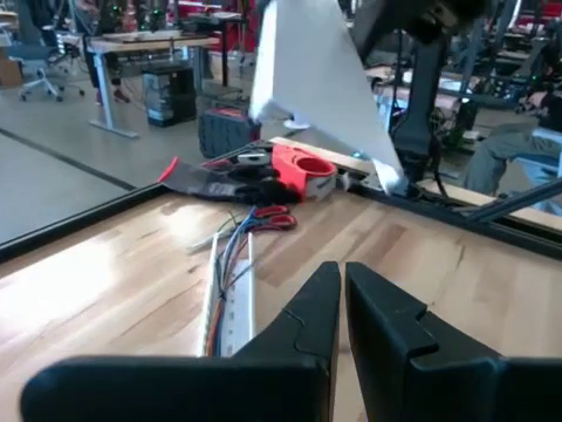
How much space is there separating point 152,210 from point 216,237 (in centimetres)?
14.3

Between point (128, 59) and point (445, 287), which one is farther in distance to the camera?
point (128, 59)

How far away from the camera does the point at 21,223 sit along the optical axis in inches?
91.72

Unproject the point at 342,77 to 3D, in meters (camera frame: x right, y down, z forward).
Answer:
(0.030, -0.063, 0.180)

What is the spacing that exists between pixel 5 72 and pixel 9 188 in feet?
9.497

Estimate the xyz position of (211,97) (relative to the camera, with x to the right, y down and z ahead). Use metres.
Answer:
(-0.750, -1.228, 4.183)

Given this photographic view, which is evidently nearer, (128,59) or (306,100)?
(306,100)

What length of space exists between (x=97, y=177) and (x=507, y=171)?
2904 millimetres

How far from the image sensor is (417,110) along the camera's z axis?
0.599m

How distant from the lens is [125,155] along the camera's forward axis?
329.8 centimetres

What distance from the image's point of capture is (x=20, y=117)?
13.196ft

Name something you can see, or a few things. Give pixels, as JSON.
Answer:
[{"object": "cables", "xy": [233, 251]}]

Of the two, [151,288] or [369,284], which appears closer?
[369,284]

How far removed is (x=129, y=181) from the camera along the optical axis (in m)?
2.874

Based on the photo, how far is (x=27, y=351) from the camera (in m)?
0.403

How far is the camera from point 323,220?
26.17 inches

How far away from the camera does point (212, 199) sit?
2.332ft

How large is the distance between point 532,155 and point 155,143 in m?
3.023
